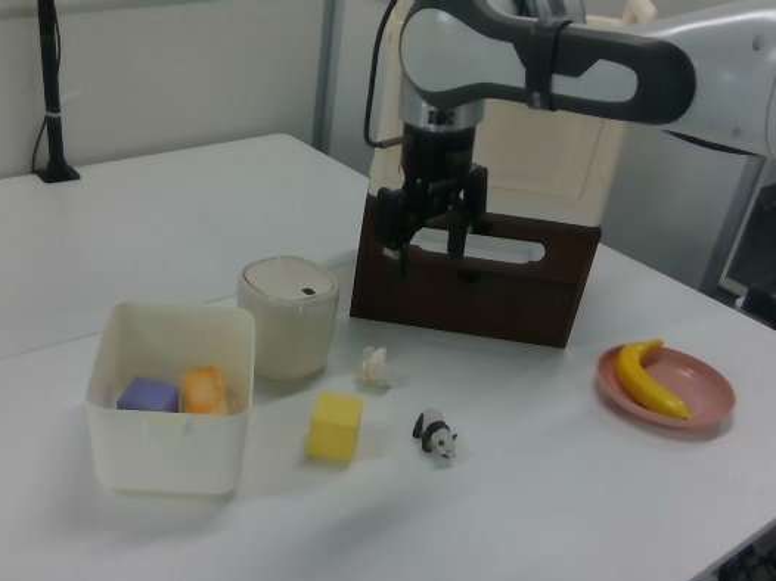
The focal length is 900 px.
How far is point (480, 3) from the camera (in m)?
0.734
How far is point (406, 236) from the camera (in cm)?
96.7
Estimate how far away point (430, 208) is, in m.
0.962
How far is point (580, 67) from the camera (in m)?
0.673
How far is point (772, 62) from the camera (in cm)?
61.2
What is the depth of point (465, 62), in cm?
73.2
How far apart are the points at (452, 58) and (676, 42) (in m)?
0.175
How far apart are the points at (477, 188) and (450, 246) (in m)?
0.078
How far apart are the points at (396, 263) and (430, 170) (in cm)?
11.0
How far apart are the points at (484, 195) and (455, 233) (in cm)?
5.5
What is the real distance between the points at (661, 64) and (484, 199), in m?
0.385
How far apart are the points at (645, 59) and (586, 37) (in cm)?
5.1
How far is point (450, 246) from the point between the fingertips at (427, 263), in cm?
4.5
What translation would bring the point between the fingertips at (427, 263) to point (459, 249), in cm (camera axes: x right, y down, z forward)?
3.9, -1.7, 1.4
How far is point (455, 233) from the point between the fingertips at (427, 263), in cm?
5.0
